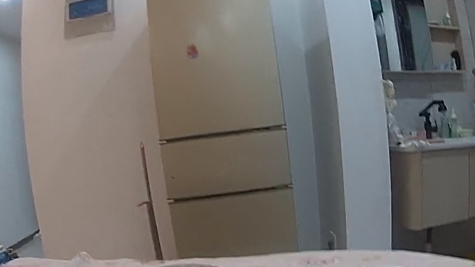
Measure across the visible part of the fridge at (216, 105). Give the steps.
Actual span: about 50.6 cm
Endpoints: (157, 112), (281, 98)
Apparent span = sqrt((281 - 157)^2 + (112 - 98)^2) = 125 px
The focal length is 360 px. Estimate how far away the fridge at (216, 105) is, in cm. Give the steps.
Distance = focal length * actual span / apparent span = 360 * 50.6 / 125 = 145.7 cm
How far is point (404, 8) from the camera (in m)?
1.916
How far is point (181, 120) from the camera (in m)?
1.420
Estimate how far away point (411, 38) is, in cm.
193.9
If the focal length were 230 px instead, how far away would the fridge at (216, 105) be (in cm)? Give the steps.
Distance = focal length * actual span / apparent span = 230 * 50.6 / 125 = 93.1 cm
